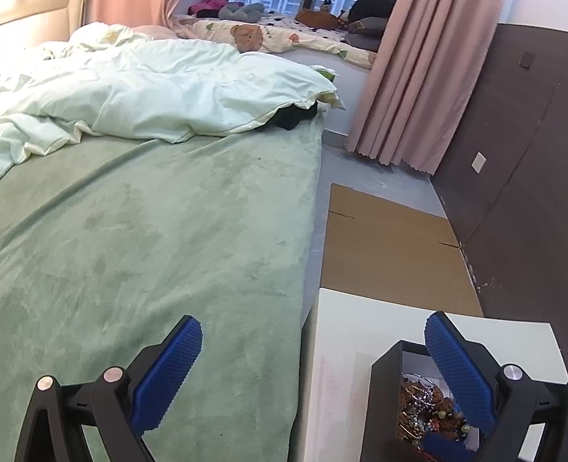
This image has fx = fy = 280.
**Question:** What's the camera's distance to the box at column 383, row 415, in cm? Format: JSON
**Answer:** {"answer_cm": 18.2}

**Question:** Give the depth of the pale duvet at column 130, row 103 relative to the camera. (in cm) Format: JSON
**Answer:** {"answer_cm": 46.8}

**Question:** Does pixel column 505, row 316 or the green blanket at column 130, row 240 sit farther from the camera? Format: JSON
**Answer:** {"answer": "pixel column 505, row 316"}

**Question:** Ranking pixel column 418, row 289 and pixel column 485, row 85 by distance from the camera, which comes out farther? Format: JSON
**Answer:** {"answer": "pixel column 485, row 85"}

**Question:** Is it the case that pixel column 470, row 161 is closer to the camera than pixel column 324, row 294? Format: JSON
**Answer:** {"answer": false}

